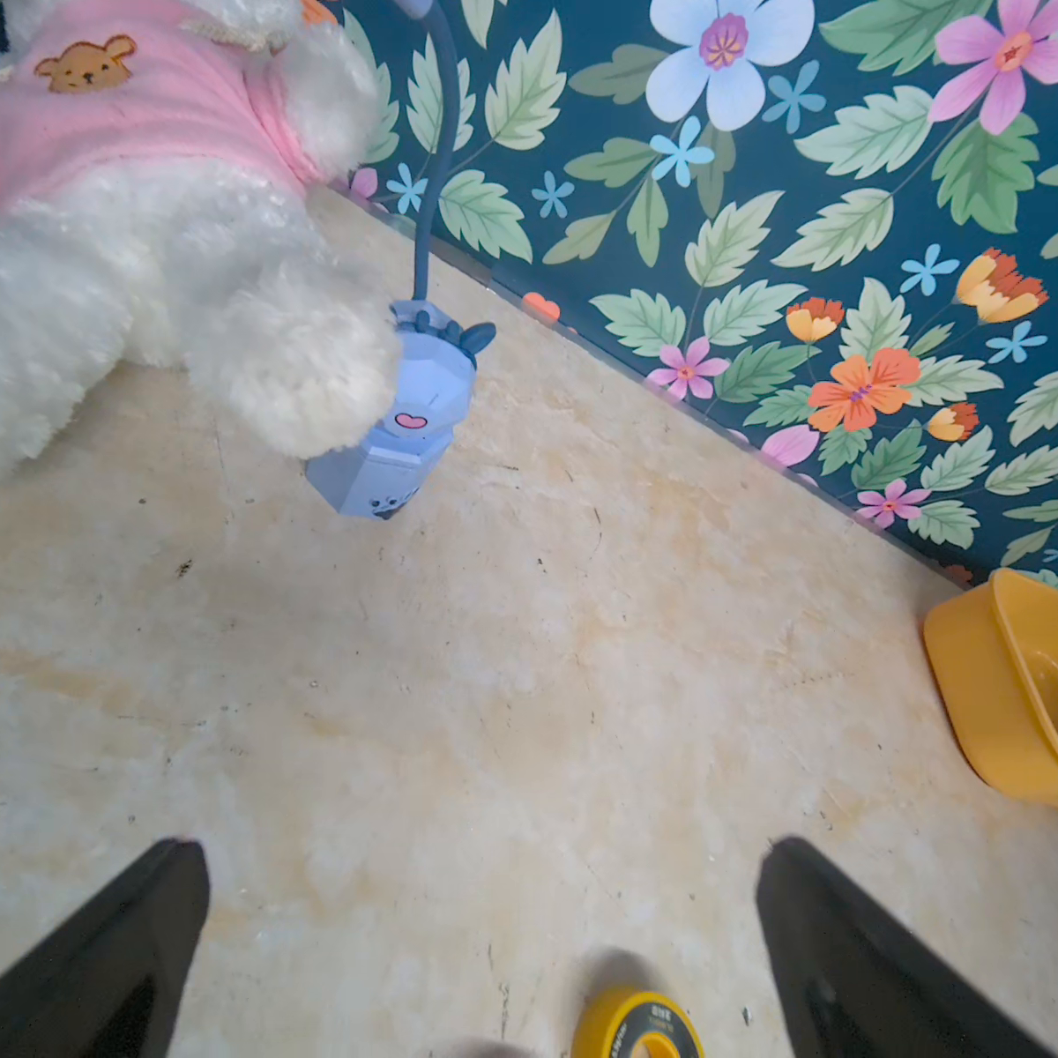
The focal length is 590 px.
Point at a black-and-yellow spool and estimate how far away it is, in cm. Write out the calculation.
Pixel: (635, 1025)
Endpoints: (578, 1022), (690, 1022)
Span in the image = 690 - 578 = 112 px
True span ≈ 4.8 cm
Distance from the camera = focal length · true span / span in the image = 590 · 4.8 / 112 = 25.3 cm
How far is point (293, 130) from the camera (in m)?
0.252
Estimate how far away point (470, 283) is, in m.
0.429
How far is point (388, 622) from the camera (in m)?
0.284
